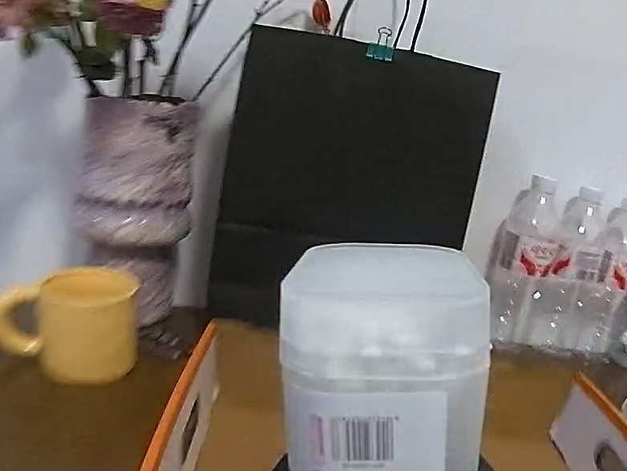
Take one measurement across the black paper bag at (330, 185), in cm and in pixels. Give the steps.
Physical span ~ 25.3 cm
Edges: (225, 166), (469, 212)
Apparent span = sqrt((469 - 225)**2 + (212 - 166)**2) = 248 px
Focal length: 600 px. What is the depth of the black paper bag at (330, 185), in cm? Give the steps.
Distance = focal length * physical span / apparent span = 600 * 25.3 / 248 = 61.2 cm
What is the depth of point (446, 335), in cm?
10.6
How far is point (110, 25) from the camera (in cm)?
42.5
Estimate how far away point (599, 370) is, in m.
0.767
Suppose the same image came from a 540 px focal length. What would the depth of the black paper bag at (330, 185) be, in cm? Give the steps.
Distance = focal length * physical span / apparent span = 540 * 25.3 / 248 = 55.1 cm
